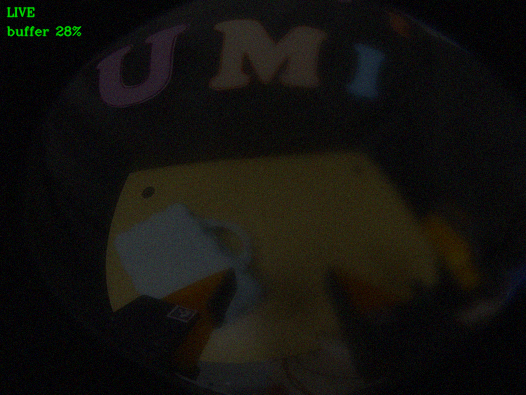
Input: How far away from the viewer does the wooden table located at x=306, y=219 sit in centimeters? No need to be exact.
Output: 50
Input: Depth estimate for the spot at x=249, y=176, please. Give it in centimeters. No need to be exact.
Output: 60
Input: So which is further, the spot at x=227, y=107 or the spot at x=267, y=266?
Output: spot at x=227, y=107
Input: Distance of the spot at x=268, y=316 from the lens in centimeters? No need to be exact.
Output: 31
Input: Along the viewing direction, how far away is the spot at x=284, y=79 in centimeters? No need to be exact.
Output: 40
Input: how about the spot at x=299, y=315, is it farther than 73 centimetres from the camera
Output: No.
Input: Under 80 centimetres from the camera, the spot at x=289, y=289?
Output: Yes.
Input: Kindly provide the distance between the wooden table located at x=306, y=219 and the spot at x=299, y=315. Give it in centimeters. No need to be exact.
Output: 30
